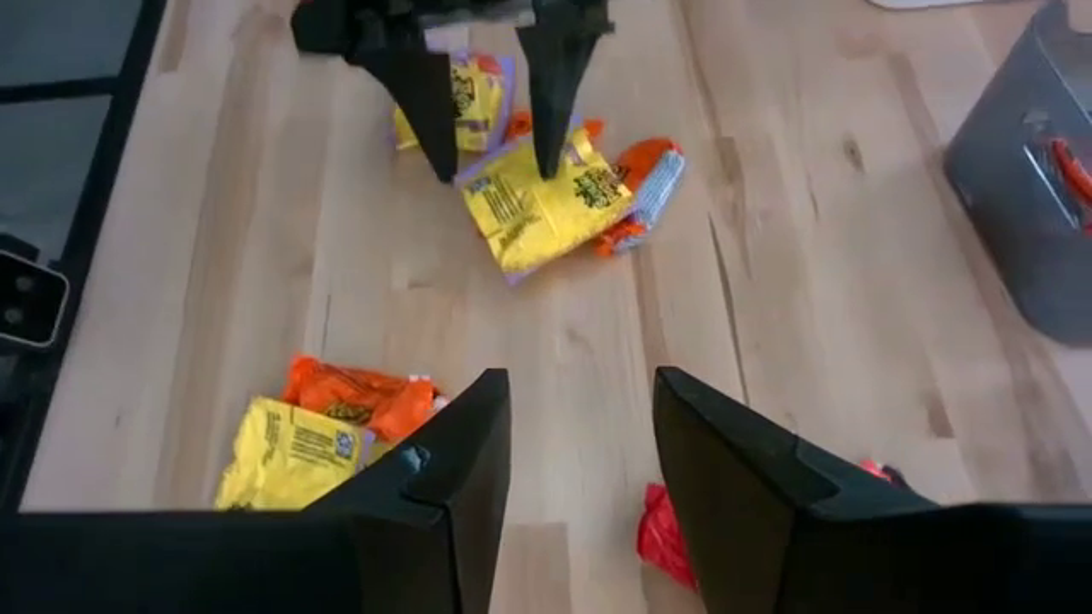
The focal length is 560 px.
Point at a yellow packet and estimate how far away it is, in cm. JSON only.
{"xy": [540, 215], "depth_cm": 28.1}
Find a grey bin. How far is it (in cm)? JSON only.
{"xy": [1021, 203], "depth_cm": 24.5}
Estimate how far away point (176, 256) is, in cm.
32.4
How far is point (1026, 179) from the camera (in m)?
0.240
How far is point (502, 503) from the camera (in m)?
0.091
